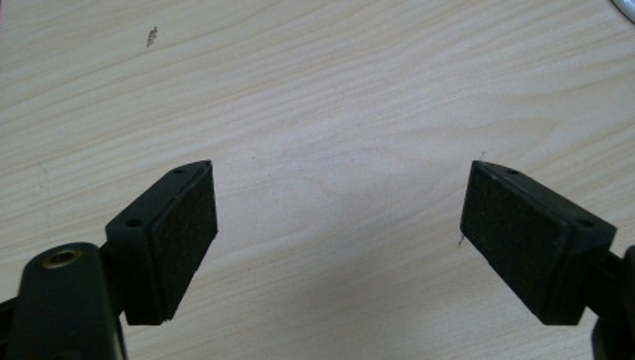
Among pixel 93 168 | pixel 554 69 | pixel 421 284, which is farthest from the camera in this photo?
pixel 93 168

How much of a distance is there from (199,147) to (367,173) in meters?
0.09

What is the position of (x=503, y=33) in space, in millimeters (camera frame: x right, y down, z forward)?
(101, -79, 174)

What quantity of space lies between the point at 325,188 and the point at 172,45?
0.14m

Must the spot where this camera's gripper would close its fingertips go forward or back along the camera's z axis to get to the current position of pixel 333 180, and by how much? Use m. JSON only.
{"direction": "forward", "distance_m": 0.051}

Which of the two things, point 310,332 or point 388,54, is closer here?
point 310,332

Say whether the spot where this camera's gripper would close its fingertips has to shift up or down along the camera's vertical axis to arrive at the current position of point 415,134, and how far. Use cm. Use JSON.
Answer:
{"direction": "up", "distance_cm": 2.5}

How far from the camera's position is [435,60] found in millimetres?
175

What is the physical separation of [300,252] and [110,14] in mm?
210

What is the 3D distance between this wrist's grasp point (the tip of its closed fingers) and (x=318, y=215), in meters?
0.05

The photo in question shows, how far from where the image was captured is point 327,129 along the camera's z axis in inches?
6.77

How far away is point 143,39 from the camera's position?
21.0cm

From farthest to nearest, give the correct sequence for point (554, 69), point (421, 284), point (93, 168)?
point (93, 168), point (554, 69), point (421, 284)

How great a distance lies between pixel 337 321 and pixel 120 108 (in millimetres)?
174

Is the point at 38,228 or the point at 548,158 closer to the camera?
the point at 548,158

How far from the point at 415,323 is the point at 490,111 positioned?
108mm

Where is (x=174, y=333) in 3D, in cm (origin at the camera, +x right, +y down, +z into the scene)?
(-6.7, 7.2, 15.1)

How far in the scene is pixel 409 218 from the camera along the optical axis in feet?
0.50

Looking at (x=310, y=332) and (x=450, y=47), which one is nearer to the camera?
(x=310, y=332)

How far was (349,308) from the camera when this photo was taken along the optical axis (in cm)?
14.4

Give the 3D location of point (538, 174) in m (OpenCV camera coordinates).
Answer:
(0.102, -0.003, 0.150)

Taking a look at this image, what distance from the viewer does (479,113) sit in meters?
0.16

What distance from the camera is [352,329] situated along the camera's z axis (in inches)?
5.55

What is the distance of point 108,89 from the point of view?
201 mm

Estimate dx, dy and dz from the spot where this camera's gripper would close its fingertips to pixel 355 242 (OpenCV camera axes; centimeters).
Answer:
(0.8, 2.7, 4.1)

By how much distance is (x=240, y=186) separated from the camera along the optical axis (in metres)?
0.17

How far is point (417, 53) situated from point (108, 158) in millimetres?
184
